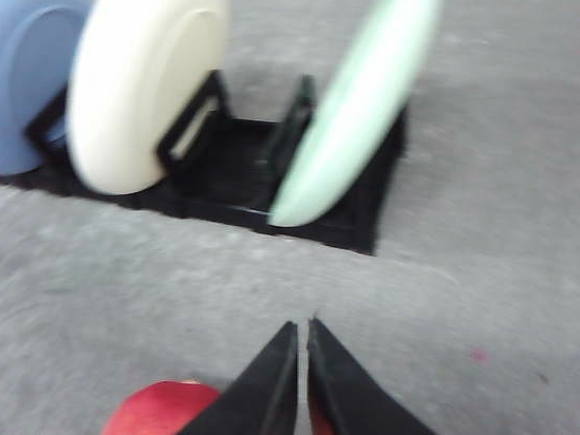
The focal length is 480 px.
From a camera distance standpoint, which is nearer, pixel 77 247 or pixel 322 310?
pixel 322 310

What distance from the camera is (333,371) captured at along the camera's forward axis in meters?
0.095

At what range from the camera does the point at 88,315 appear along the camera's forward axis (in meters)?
0.369

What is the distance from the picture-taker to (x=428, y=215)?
368 mm

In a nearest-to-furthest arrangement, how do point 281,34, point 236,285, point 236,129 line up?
1. point 236,285
2. point 236,129
3. point 281,34

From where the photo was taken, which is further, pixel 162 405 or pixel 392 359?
pixel 392 359

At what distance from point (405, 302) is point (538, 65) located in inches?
11.28

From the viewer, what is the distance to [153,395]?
251mm

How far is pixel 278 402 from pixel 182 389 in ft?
0.630

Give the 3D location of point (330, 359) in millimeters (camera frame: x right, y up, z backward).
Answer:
(9, -30, -101)

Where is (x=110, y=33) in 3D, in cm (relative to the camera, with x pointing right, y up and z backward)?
(-10.5, 10.8, -28.4)

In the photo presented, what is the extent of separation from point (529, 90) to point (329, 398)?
435 mm

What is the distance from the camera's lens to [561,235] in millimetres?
336

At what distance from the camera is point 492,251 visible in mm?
338

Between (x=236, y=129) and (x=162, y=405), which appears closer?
(x=162, y=405)

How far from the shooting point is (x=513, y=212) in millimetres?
355

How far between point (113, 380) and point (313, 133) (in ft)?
0.789

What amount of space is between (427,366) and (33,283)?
31.5cm

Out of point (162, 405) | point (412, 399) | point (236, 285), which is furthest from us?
point (236, 285)

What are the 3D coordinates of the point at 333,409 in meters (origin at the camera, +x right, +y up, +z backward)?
(0.007, -0.033, -0.081)

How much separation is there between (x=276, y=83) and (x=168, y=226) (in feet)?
0.667

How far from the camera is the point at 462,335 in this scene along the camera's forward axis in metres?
0.304

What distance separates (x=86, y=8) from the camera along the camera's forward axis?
0.427 meters
